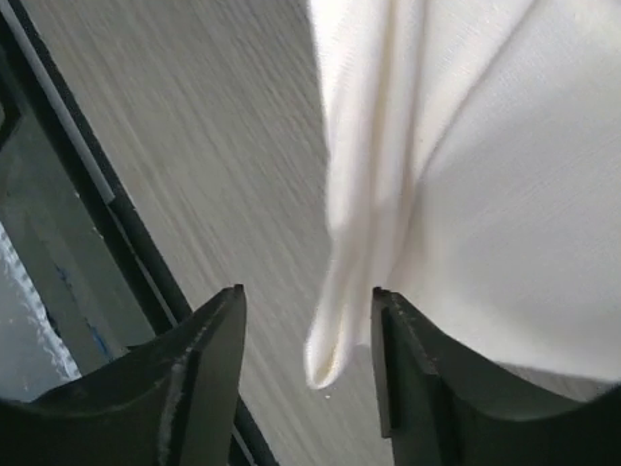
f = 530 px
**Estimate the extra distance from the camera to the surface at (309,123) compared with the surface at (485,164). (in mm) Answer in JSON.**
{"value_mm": 36}

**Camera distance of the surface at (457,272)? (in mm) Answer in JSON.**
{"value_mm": 179}

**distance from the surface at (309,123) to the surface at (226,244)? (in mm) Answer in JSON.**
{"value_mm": 76}

